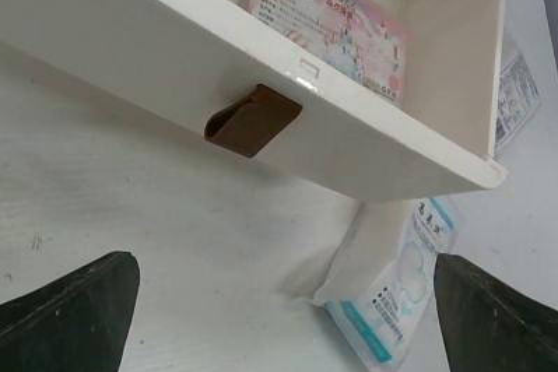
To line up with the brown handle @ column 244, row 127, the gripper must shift left.
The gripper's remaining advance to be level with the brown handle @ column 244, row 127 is 7.3 centimetres.
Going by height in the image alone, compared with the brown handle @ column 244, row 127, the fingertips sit lower.
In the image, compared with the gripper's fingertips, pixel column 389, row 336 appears lower.
